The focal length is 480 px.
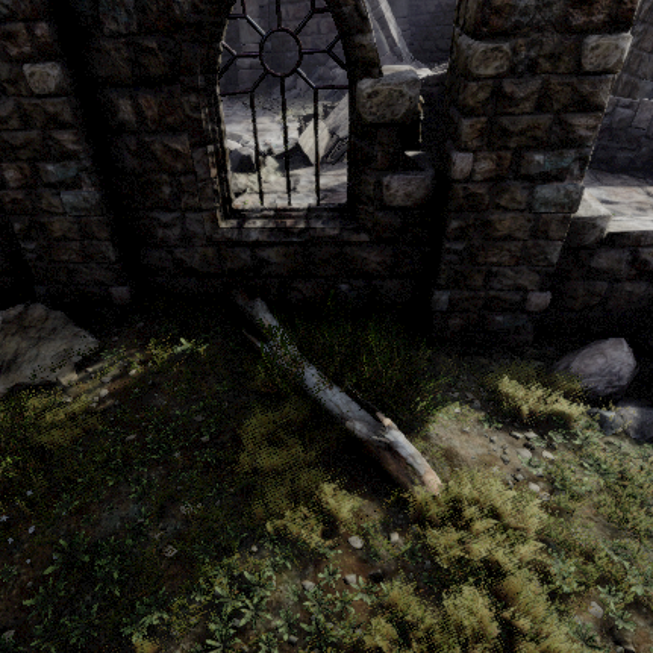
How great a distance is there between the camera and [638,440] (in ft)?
17.8

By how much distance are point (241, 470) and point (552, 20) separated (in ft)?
16.0

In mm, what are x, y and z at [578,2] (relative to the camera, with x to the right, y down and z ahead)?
(2117, -2770, 4517)

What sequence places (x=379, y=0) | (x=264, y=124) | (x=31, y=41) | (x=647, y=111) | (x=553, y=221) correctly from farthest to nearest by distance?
(x=379, y=0) > (x=264, y=124) > (x=647, y=111) > (x=553, y=221) > (x=31, y=41)

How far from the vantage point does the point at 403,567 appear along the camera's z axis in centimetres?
380

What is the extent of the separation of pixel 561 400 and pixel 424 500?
8.28 feet

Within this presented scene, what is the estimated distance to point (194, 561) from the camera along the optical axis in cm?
374

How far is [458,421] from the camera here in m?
5.35

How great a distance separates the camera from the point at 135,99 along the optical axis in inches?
207

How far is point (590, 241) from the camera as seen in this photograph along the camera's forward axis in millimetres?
6069

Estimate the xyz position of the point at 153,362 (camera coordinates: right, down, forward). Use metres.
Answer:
(-2.12, 0.45, 5.71)

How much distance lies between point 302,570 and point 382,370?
2.28 metres

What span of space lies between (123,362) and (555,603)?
15.9ft

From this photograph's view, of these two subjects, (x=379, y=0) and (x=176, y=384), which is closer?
(x=176, y=384)

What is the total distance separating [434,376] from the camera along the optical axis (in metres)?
6.02

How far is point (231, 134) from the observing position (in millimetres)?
12455

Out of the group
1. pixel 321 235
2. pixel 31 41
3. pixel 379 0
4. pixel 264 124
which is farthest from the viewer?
pixel 379 0

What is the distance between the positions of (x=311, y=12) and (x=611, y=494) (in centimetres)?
555

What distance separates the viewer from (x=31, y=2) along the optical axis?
14.6 feet

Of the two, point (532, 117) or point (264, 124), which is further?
point (264, 124)

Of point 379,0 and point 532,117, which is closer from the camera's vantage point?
point 532,117

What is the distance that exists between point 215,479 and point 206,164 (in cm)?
365

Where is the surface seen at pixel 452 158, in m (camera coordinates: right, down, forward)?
(1.27, -1.74, 5.27)
